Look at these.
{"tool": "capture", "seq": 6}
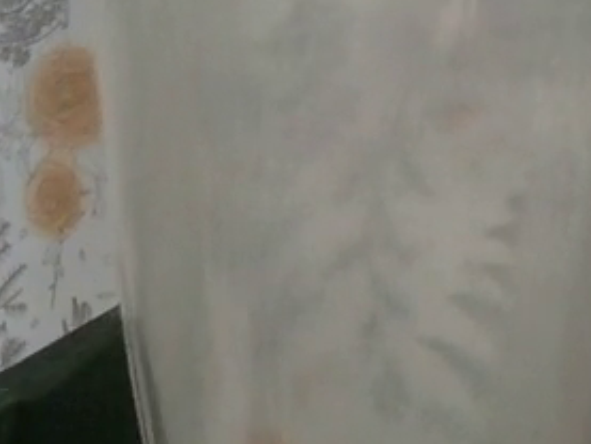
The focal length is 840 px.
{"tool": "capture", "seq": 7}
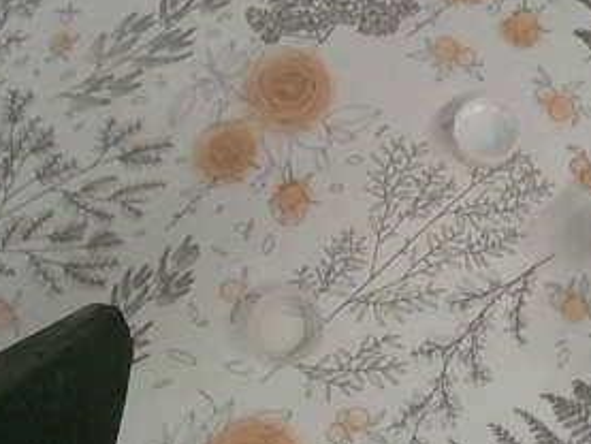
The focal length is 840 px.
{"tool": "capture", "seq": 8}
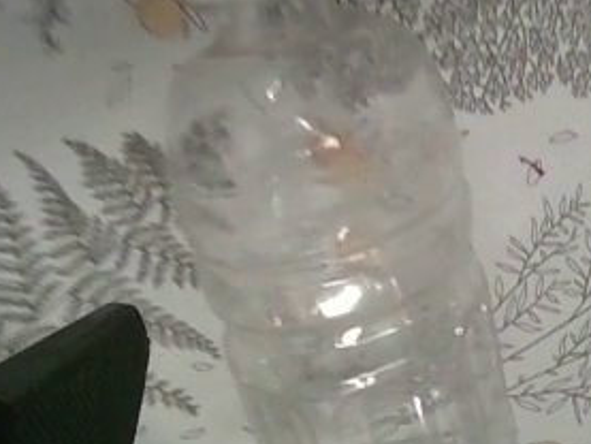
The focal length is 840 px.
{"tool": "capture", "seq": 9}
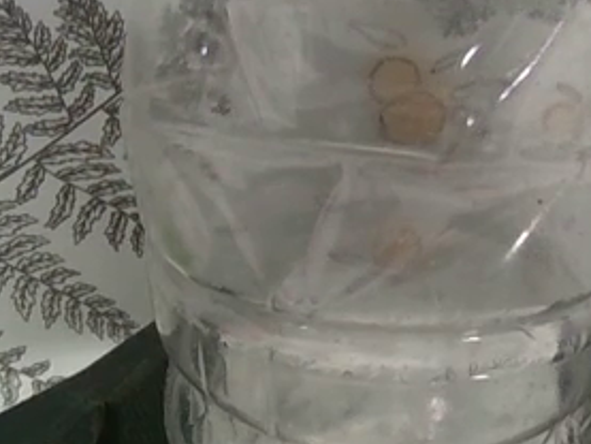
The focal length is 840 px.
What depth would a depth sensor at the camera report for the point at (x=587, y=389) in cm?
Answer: about 11.5 cm
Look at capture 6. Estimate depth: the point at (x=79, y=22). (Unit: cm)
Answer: about 35.2 cm
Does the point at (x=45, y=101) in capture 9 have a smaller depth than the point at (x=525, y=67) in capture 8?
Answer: yes
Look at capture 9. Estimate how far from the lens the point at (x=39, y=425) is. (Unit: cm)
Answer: about 9.4 cm
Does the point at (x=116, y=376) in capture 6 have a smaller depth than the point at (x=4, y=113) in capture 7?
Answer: yes
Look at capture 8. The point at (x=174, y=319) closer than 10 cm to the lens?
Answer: no
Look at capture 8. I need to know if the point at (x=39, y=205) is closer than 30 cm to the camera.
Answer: yes
